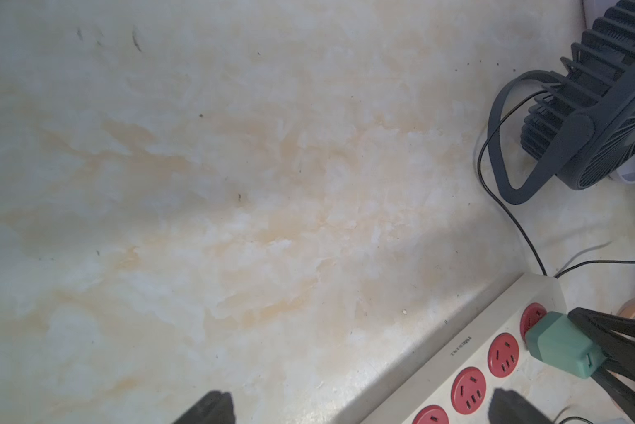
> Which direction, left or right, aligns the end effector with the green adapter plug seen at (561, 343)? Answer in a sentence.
Aligning the TCP with the green adapter plug seen at (561, 343) requires a shift to the right.
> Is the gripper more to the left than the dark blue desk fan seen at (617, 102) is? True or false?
True
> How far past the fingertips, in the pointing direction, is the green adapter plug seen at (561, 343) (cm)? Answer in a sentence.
In the pointing direction, the distance still to close between the jaws and the green adapter plug seen at (561, 343) is 9.8 cm.
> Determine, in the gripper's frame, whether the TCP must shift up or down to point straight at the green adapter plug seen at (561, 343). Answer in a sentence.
In the gripper's frame, pointing straight at the green adapter plug seen at (561, 343) requires the gripper to move down.
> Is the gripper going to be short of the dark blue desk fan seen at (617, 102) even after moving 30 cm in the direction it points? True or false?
False
